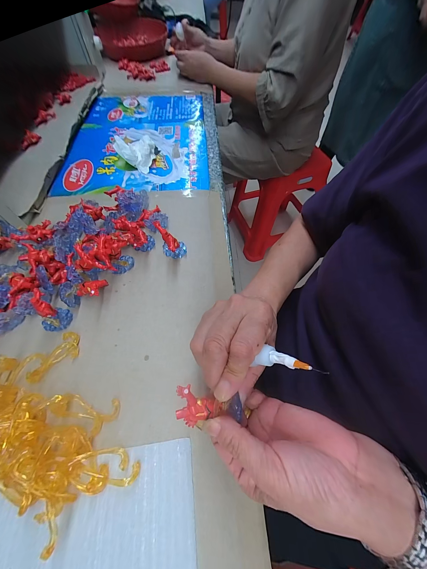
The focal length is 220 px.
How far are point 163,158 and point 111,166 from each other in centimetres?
10.7

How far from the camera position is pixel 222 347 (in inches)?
6.57

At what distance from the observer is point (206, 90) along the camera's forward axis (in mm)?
626

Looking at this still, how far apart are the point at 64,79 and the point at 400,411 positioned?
0.955 meters

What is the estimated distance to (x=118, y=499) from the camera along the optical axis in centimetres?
19.4

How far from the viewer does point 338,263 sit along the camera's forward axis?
23.6cm

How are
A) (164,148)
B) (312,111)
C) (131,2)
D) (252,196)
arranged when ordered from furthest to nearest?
(252,196) → (131,2) → (312,111) → (164,148)

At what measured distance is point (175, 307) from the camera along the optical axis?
0.949 ft

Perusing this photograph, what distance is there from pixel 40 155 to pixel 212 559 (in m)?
0.641

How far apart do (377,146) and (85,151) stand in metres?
0.518

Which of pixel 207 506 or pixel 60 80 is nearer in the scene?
pixel 207 506

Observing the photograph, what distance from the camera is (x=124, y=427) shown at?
22.4 centimetres

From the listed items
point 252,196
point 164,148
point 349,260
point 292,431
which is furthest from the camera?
point 252,196

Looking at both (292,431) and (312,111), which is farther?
(312,111)

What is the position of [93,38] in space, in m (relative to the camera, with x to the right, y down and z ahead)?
(-0.319, -0.653, 0.572)

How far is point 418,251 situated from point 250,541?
0.277 meters

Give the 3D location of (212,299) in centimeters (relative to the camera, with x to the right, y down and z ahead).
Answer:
(-0.1, 2.1, 29.7)

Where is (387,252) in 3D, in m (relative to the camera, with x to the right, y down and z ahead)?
(0.148, -0.027, 0.184)

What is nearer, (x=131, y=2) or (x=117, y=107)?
(x=117, y=107)

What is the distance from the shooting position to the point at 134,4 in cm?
72.9

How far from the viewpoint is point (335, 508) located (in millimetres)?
136

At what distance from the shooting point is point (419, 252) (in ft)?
0.531

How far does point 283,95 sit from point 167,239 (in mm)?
562
